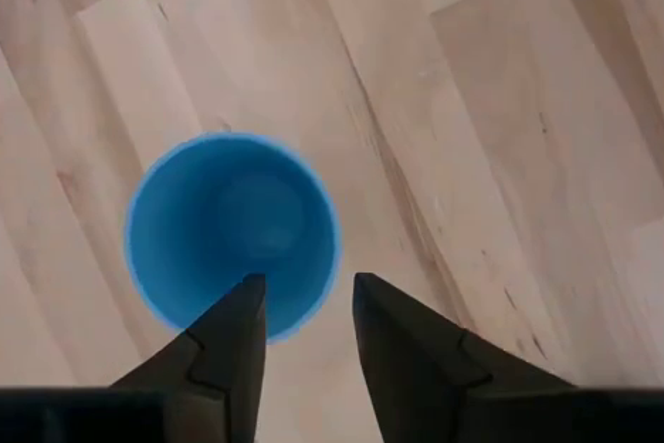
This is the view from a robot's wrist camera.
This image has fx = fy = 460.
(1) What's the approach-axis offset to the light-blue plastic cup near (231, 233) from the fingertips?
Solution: About 15.2 cm along the axis.
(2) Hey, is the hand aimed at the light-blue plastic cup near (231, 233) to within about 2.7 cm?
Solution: No
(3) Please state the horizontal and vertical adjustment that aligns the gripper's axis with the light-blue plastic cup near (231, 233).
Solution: Move 3.5 cm to the left and 5.1 cm down.
